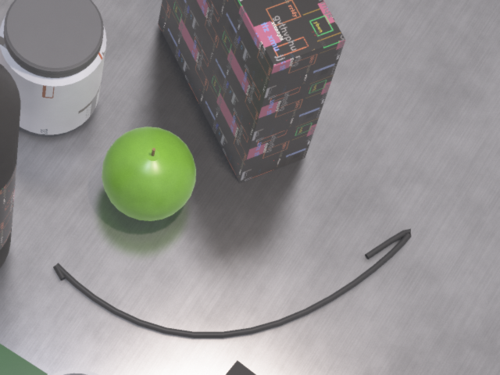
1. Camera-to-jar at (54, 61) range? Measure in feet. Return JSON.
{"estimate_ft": 5.6}
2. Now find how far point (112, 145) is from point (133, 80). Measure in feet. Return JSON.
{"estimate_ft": 0.3}
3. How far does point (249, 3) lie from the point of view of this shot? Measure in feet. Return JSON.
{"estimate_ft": 5.4}
